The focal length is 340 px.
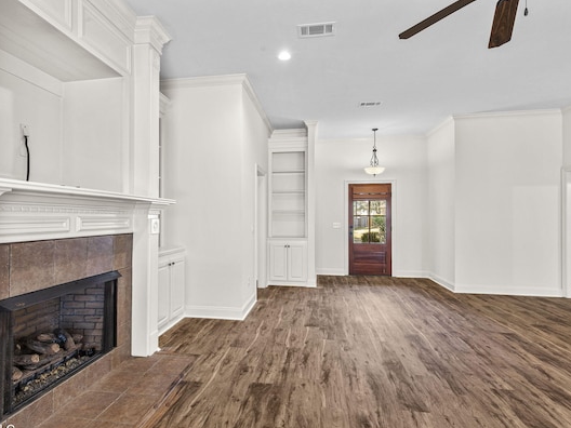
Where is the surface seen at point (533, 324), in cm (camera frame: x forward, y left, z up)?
(416, -288, -129)

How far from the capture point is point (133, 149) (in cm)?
283

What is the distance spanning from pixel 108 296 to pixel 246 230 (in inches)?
76.1

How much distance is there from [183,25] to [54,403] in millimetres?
3032

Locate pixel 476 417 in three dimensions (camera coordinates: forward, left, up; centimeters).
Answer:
(218, -118, -126)

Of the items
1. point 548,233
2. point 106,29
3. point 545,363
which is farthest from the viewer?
point 548,233

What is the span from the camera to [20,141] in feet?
7.50

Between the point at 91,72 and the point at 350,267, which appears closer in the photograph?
the point at 91,72

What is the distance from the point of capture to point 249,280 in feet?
14.9

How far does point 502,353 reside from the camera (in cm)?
324

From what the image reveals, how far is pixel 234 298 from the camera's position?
4.12m

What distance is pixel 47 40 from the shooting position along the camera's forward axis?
214 cm

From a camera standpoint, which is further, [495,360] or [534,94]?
[534,94]

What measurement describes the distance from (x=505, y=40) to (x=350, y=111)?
352cm

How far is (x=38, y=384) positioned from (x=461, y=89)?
5.38 meters

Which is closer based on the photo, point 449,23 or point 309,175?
point 449,23

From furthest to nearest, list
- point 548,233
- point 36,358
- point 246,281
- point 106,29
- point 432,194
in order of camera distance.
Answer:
point 432,194 > point 548,233 > point 246,281 > point 106,29 > point 36,358

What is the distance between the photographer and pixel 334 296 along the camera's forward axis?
5465 millimetres

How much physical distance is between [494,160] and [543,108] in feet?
3.23

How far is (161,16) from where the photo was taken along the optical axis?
9.44 feet

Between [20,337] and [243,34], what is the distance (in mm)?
2943

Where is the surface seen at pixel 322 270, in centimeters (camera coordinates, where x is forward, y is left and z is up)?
(752, -80, -124)

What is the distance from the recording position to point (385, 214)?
743cm
